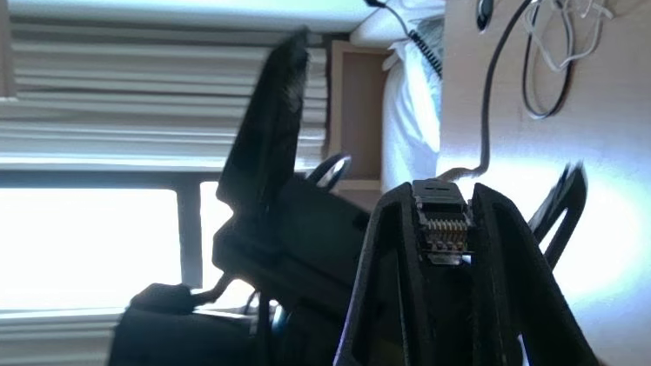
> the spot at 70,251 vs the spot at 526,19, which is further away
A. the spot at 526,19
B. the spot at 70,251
B.
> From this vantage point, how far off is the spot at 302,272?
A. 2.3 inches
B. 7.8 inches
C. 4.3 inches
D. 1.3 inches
B.
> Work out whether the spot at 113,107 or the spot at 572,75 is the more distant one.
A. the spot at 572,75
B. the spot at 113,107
B.
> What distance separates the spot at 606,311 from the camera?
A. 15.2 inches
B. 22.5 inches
B.
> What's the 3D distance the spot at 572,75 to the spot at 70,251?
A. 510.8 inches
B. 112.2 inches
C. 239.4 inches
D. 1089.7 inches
B.
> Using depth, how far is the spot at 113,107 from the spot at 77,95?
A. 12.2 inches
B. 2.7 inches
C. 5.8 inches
C.
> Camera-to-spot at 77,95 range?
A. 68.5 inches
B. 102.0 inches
B.
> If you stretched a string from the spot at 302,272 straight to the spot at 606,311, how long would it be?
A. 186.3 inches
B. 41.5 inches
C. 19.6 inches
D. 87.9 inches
C.
